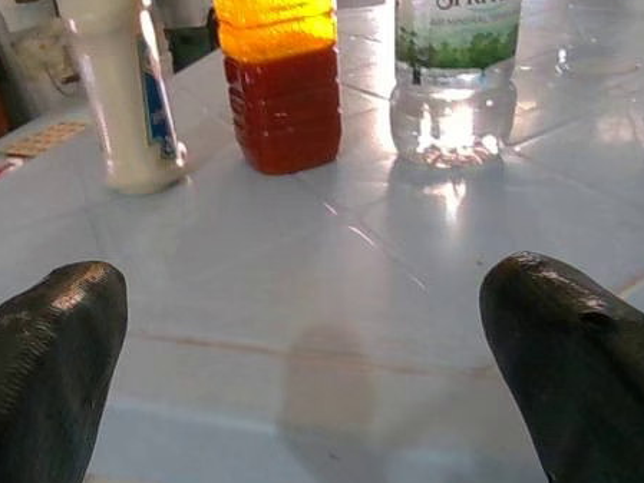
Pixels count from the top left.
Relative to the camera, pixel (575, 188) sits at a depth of 28.2 cm.
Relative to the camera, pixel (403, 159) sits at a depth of 32.8 cm.
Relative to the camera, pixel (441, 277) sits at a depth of 22.3 cm.
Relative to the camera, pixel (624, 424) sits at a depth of 6.7 cm.
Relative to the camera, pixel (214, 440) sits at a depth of 16.6 cm.
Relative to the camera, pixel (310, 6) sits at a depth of 28.6 cm.
